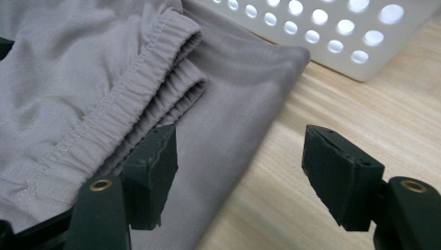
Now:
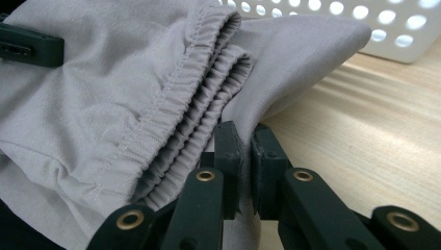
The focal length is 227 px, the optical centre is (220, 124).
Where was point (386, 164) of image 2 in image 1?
hidden
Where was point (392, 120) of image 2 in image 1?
hidden
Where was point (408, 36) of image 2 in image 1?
[364, 53]
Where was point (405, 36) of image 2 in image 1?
[361, 52]
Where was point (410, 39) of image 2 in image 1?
[366, 55]
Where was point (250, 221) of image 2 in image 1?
moved
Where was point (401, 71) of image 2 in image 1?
[354, 89]
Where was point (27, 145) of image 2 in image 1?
out of view
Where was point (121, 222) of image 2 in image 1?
on the gripper
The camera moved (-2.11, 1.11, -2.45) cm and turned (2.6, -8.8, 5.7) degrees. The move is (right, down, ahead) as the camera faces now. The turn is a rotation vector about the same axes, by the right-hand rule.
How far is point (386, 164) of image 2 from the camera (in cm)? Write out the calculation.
Match in image 1: hidden, so can't triangulate
Estimated depth ≈ 13.8 cm
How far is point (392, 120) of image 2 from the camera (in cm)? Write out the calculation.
Match in image 1: hidden, so can't triangulate
Estimated depth ≈ 14.8 cm
